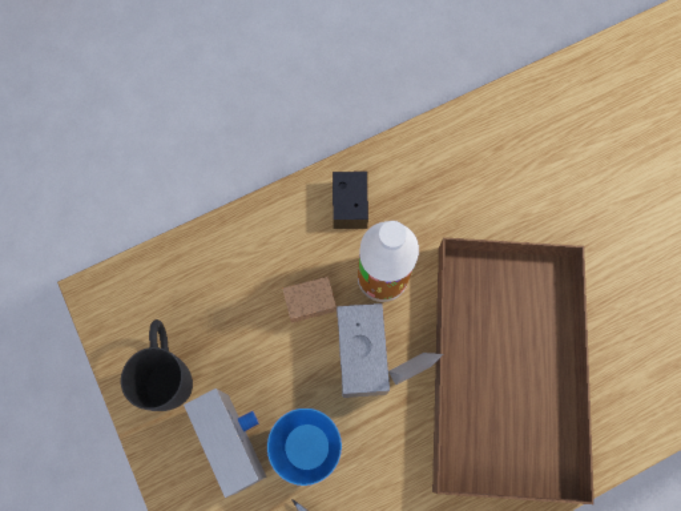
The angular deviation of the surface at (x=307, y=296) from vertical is 90 deg.
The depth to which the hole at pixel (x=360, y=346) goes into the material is 0.007 m.
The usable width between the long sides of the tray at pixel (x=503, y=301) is 0.180 m.
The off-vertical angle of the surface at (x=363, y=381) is 90 deg.
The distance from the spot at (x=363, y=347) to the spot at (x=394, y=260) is 0.136 m.
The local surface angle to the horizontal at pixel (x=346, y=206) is 1 deg.
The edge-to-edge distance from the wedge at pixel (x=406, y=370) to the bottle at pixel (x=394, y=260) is 0.081 m.
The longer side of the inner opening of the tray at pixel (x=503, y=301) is 0.315 m.
